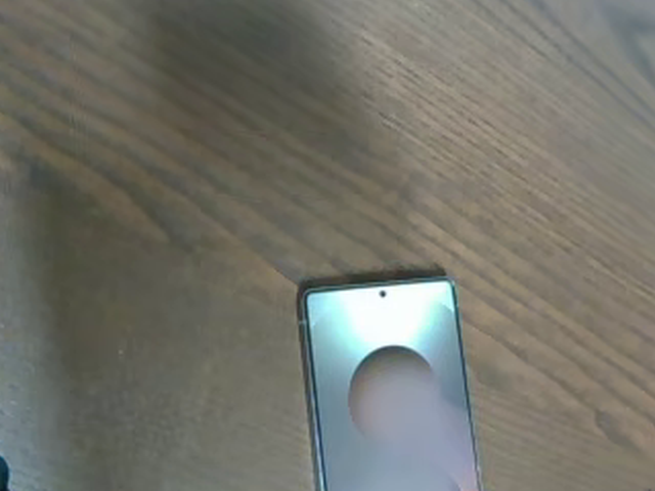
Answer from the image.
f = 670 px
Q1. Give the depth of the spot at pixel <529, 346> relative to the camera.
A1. 337 mm

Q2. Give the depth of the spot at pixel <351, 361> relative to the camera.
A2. 286 mm

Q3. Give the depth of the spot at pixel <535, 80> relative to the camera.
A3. 370 mm

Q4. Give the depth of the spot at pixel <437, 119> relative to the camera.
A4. 337 mm

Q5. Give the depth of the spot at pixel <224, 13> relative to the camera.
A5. 299 mm

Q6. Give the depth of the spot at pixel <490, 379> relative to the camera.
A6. 324 mm

